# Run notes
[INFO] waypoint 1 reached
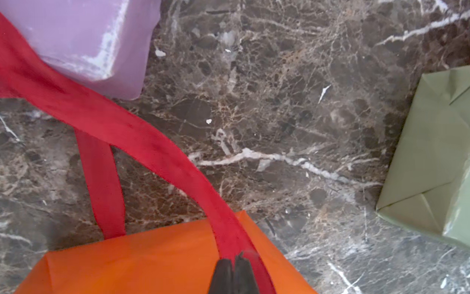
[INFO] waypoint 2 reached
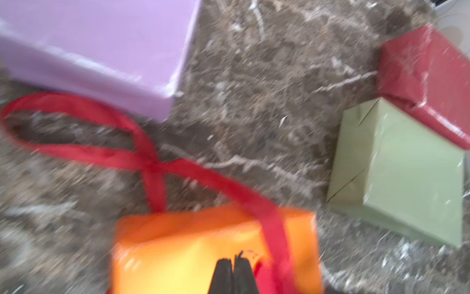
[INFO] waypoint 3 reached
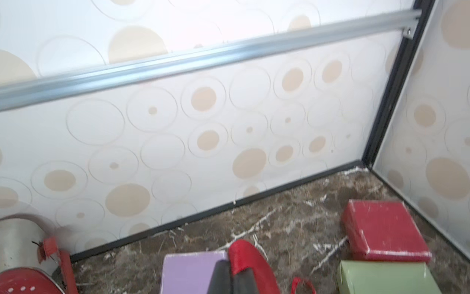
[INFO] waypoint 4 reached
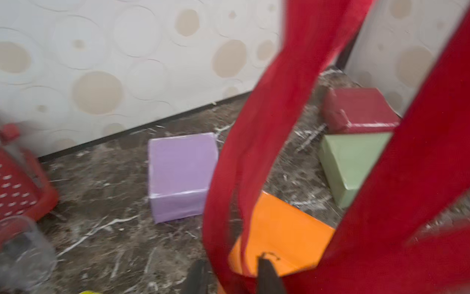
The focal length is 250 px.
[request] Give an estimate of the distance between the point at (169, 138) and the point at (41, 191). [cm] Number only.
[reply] 24.3
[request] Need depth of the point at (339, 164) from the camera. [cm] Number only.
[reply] 50.9
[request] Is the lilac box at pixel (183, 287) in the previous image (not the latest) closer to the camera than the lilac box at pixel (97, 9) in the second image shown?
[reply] no
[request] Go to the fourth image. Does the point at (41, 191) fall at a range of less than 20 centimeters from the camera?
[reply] no
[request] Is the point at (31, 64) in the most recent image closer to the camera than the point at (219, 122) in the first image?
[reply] no
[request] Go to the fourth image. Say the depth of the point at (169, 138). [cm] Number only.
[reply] 50.2
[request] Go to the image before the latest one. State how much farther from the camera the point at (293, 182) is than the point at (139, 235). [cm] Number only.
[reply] 12.2
